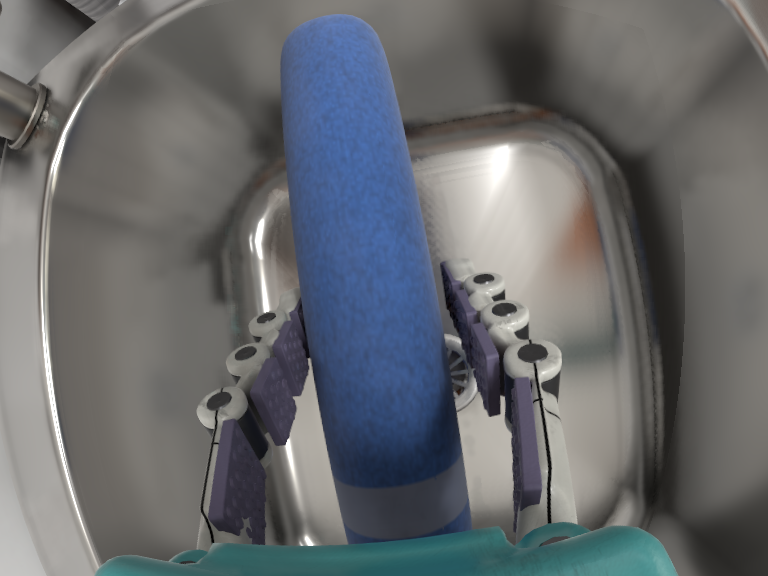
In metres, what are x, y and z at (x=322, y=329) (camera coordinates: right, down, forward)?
(-0.019, 0.013, 0.115)

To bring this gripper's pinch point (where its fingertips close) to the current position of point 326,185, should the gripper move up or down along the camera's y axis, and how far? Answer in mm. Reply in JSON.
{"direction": "up", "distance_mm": 43}

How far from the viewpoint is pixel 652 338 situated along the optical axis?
0.294m

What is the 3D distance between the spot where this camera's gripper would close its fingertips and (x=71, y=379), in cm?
20.8

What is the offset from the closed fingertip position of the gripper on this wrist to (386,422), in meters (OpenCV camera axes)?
(0.003, 0.028, -0.043)

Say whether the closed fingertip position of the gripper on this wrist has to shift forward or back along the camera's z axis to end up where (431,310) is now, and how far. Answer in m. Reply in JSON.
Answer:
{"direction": "back", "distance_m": 0.028}

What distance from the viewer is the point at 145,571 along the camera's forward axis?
0.118ft

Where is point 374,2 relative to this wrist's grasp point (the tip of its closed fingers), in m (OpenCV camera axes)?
(-0.004, -0.193, 0.048)

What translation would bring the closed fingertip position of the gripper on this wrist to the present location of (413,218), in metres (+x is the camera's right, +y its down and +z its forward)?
(0.012, -0.034, -0.025)

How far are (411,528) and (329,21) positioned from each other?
18.2 cm

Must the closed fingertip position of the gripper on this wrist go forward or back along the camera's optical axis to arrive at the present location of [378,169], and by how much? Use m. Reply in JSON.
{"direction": "back", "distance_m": 0.032}

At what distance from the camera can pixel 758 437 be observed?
146 mm

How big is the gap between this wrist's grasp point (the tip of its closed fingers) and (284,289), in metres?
0.282

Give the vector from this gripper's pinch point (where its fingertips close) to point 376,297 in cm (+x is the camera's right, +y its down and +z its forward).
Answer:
(0.0, -0.8, -3.9)

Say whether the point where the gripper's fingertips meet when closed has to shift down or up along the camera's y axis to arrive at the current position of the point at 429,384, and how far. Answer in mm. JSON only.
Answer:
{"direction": "down", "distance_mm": 18}

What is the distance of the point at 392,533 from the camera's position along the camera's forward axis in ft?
0.335

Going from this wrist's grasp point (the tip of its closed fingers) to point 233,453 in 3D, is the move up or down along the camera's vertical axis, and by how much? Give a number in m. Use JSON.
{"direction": "down", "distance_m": 0.027}

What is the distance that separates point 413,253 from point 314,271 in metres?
0.031

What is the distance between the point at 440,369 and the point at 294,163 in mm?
84

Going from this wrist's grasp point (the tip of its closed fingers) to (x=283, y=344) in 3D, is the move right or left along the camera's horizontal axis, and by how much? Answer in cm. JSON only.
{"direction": "left", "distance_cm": 3.1}
